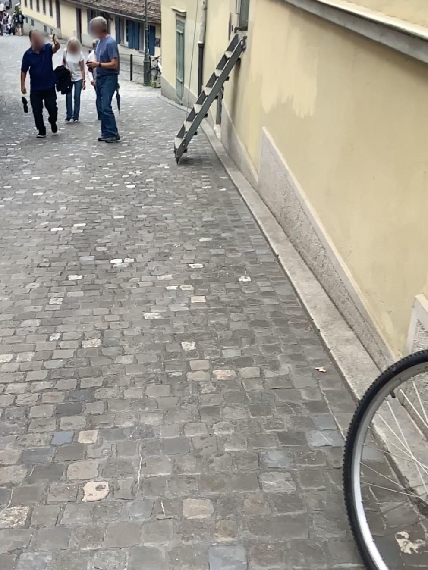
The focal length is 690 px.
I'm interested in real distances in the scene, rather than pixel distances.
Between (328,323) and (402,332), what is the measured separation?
764 mm

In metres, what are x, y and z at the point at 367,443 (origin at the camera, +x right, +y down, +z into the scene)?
(0.52, 0.54, 2.36)

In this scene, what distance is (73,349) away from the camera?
317cm

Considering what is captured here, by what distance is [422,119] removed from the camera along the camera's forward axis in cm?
249

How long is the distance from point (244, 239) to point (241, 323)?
162 centimetres

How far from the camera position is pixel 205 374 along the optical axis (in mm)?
2915

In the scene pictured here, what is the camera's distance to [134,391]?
278 centimetres

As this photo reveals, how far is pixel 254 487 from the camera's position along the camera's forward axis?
217 centimetres

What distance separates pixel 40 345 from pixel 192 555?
1590 mm

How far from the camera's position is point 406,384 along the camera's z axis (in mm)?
2493

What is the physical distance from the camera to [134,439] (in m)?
2.44

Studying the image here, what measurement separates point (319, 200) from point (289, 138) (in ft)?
3.31

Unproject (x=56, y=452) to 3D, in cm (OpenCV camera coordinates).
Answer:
(-55, 59, 236)

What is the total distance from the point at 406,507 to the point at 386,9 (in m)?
2.02

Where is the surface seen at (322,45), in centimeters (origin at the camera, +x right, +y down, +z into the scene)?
(62, -138, 402)

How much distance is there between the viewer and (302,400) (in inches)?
106

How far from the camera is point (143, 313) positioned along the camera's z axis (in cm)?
359
